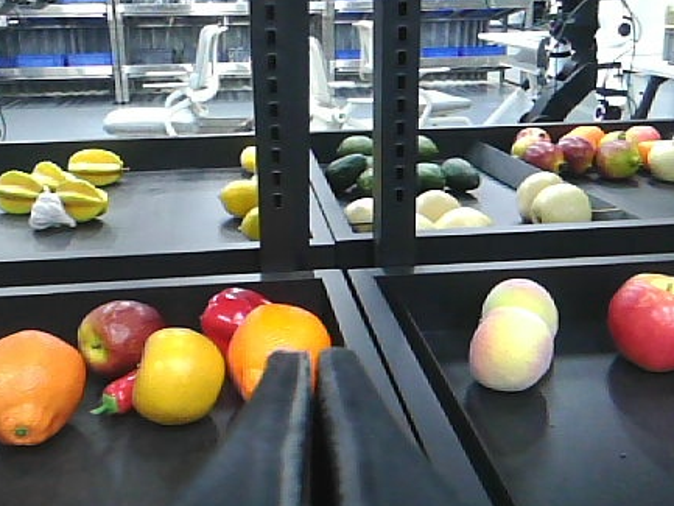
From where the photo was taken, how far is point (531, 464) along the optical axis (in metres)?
0.621

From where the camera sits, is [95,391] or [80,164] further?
[80,164]

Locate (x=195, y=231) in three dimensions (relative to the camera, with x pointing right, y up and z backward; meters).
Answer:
(-0.220, 0.033, -1.184)

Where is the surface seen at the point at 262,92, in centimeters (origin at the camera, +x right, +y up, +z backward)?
(-7.7, 16.4, -77.7)

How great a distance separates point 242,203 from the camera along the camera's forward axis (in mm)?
1213

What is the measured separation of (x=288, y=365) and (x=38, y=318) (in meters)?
0.744

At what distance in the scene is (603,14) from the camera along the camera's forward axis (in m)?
2.338

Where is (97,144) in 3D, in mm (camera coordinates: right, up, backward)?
(-471, 214, -1492)

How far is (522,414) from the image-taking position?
690 millimetres

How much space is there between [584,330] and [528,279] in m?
0.081

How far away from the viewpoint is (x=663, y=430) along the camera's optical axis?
0.670 meters

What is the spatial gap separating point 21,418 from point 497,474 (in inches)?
14.40

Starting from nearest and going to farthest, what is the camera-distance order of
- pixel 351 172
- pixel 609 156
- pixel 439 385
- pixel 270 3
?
pixel 439 385, pixel 270 3, pixel 351 172, pixel 609 156

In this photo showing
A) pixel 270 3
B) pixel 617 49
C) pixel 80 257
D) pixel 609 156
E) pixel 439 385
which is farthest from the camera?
pixel 617 49

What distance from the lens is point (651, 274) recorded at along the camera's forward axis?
0.860 meters

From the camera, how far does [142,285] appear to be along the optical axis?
0.802 m

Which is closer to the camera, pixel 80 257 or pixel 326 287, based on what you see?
pixel 326 287

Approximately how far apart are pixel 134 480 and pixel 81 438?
0.269 ft

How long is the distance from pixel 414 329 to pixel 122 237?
570mm

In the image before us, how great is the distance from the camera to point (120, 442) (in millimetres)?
650

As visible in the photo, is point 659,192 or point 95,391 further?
point 659,192

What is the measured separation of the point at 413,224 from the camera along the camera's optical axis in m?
0.841

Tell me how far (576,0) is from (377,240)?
1.891m
